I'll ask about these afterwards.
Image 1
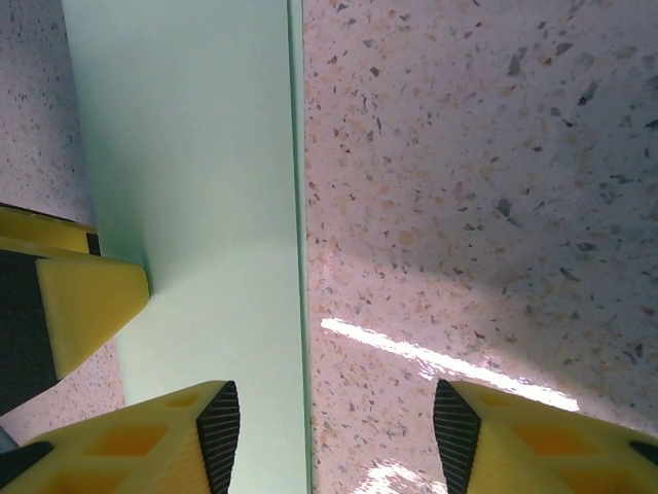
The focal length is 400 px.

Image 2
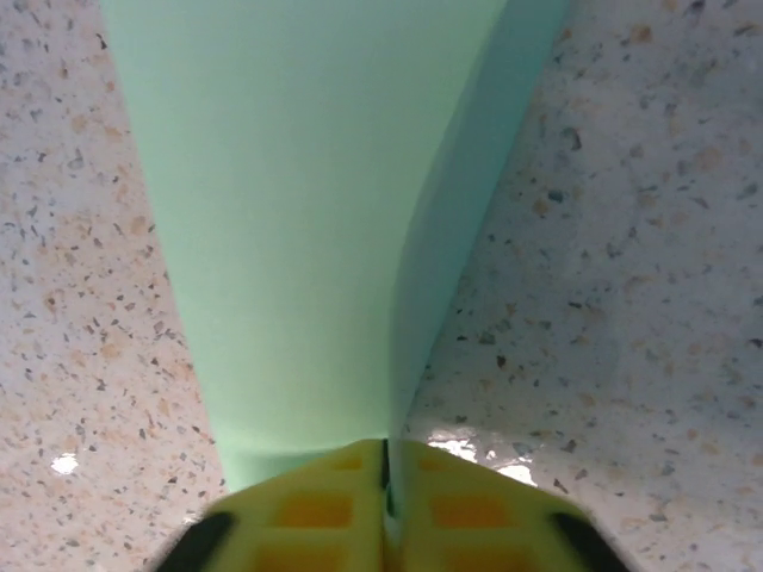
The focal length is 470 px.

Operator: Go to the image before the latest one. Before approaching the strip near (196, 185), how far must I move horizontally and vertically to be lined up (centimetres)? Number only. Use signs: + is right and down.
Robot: -5.3, -2.7
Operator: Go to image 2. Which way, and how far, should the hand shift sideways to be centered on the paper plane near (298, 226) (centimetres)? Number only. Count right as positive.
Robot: -2.0
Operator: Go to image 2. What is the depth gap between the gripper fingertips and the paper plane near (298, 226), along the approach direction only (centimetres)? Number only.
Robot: 2.9
